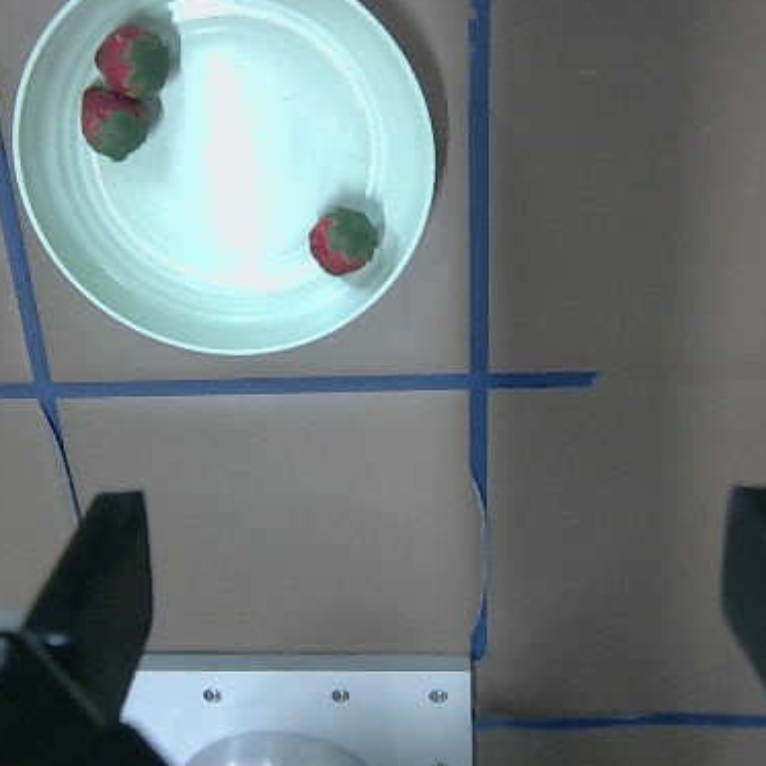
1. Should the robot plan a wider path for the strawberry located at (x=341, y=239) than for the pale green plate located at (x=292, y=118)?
no
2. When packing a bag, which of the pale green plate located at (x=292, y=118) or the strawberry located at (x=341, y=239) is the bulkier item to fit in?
the pale green plate
